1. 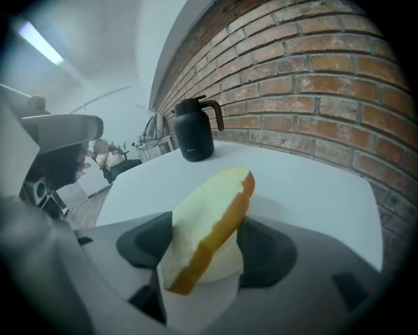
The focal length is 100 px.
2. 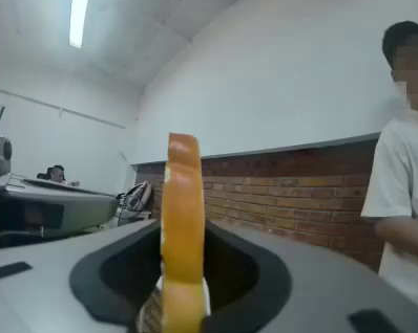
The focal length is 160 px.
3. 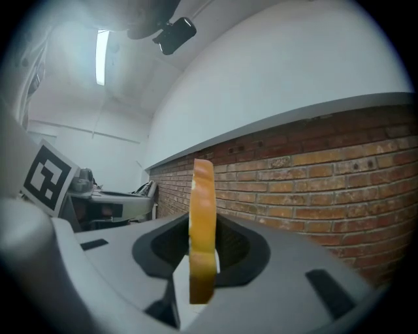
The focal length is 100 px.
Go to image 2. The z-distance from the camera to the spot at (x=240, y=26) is 1099 mm.
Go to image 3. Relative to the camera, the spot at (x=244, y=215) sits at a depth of 493 mm.
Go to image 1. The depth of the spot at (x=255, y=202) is 165 mm.
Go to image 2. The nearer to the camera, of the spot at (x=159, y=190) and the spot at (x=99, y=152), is the spot at (x=159, y=190).
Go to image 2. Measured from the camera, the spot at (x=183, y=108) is 1579 mm away.
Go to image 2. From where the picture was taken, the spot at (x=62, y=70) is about 1745 mm away.
